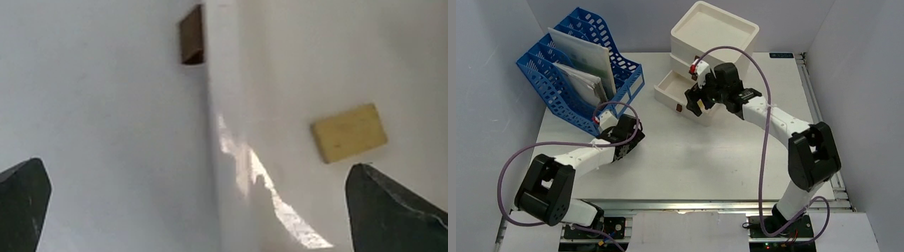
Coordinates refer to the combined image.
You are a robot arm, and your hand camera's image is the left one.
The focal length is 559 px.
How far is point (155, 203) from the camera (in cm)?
29.1
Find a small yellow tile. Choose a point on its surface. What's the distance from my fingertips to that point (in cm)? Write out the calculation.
Where the fingertips would meet: at (195, 176), depth ~ 14.9 cm
Small yellow tile: at (350, 134), depth ~ 27.9 cm
Forward = object depth - fingertip depth = 27.9 - 14.9 = 13.0 cm
Right of the fingertips ~ 7.2 cm
Down from the fingertips ~ -0.6 cm
Total distance = sqrt(forward**2 + right**2 + down**2) = sqrt(13.0**2 + 7.2**2 + (-0.6)**2) = 14.9 cm
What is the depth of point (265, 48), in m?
0.30
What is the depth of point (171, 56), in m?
0.30
